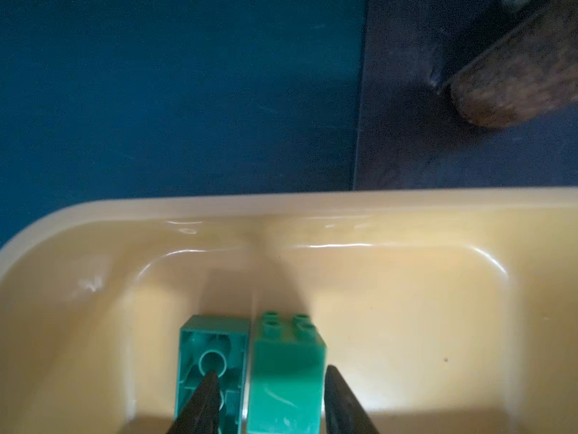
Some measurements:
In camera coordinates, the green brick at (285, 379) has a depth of 3.6 in.
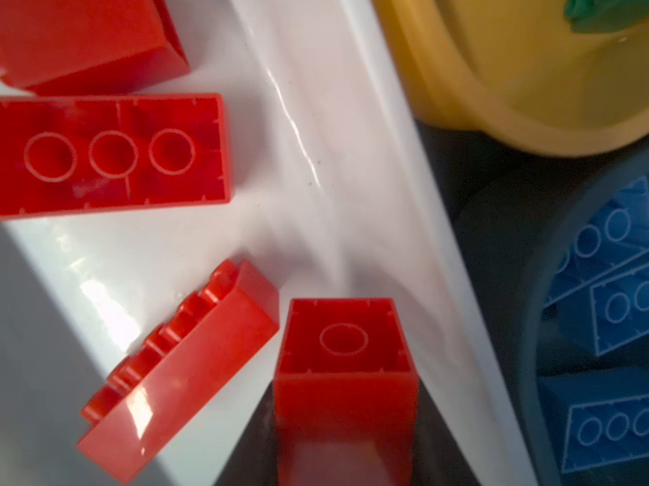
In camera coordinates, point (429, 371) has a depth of 4.9 in.
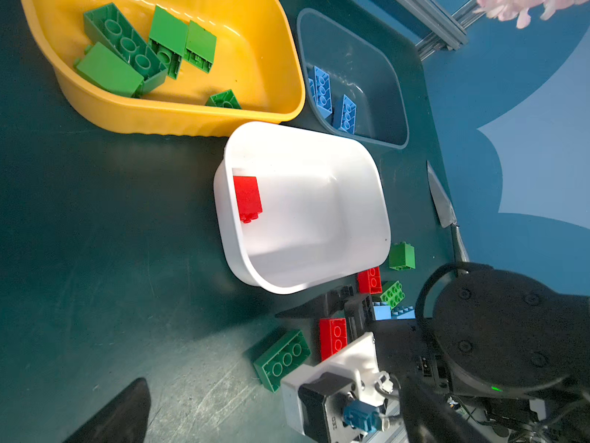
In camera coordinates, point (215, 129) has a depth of 10.4 in.
